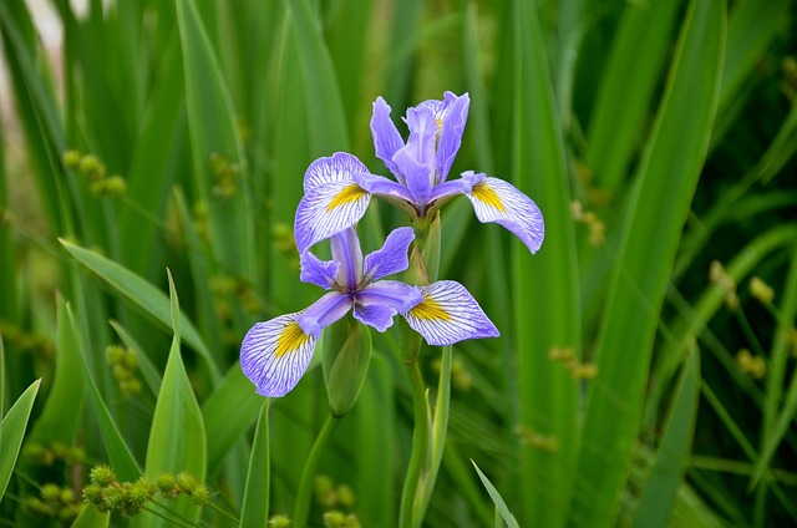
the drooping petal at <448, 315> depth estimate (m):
0.48
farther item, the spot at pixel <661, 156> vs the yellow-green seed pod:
spot at pixel <661, 156>
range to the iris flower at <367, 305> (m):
0.50
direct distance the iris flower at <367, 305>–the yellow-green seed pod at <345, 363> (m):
0.02
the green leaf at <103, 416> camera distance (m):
0.56
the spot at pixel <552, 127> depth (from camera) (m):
0.67
